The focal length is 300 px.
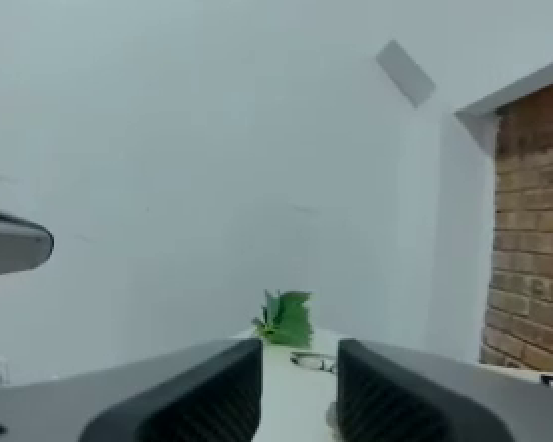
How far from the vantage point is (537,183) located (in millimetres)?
652

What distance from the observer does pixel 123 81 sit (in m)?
0.89

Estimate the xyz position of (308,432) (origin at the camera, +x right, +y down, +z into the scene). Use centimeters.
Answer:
(4.1, 29.6, 38.1)

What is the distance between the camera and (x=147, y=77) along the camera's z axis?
0.89 meters

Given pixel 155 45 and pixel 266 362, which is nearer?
pixel 266 362

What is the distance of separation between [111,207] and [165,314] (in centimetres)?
36.9

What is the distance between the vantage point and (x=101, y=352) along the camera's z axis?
34.94 inches

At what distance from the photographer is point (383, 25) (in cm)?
91.1

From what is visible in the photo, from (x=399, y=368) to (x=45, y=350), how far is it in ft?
3.95

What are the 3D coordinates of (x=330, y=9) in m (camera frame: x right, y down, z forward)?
(0.194, -0.782, 0.950)

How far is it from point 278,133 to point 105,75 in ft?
2.04

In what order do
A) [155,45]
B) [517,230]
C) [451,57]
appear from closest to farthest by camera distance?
1. [517,230]
2. [451,57]
3. [155,45]

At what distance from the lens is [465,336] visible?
2.716 feet

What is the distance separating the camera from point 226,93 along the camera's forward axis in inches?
36.25

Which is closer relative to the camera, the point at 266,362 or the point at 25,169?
the point at 266,362

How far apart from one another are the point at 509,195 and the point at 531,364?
1.576ft

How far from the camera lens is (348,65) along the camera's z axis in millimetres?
959
